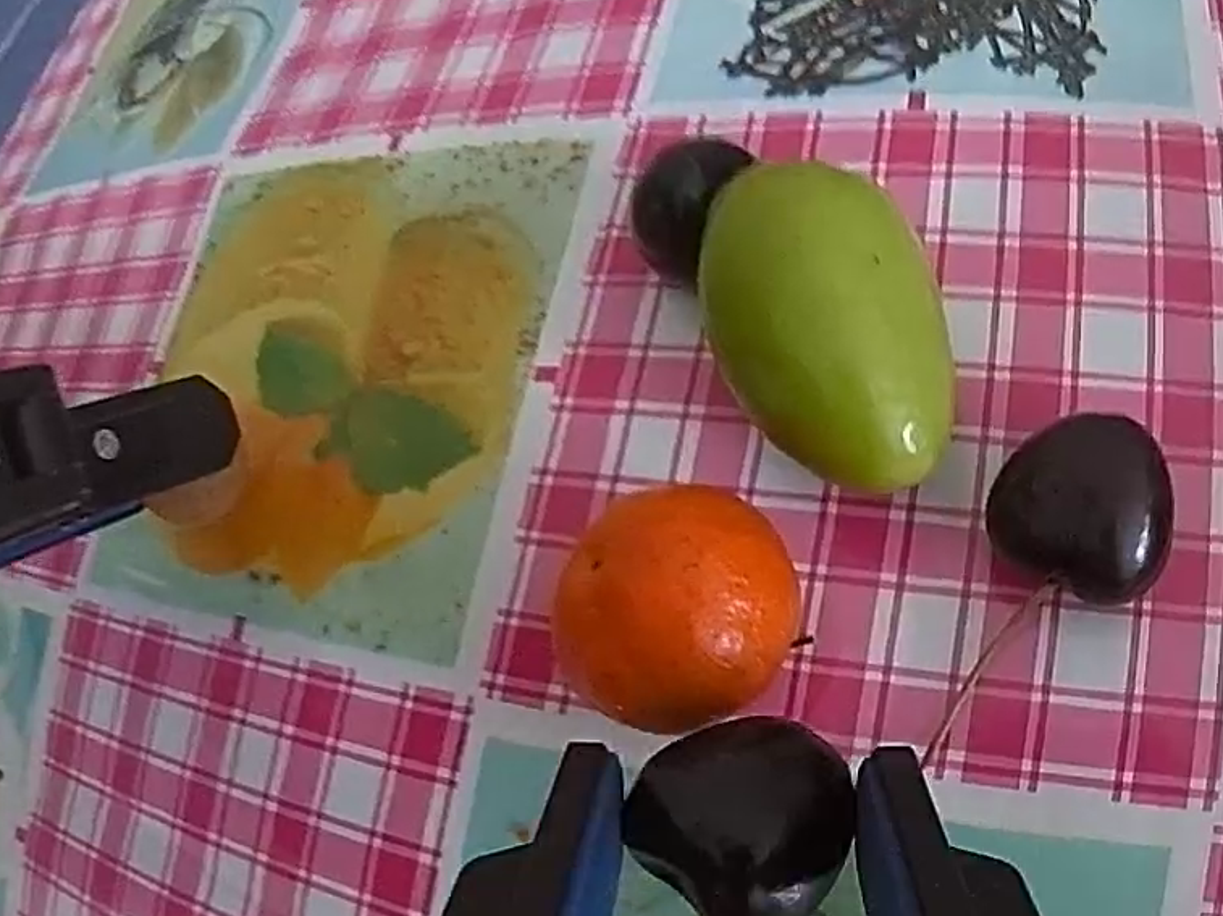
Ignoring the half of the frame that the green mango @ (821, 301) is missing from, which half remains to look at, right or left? right
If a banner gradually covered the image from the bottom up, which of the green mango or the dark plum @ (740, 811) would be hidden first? the dark plum
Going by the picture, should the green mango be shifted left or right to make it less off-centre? left
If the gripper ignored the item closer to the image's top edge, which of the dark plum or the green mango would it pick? the dark plum
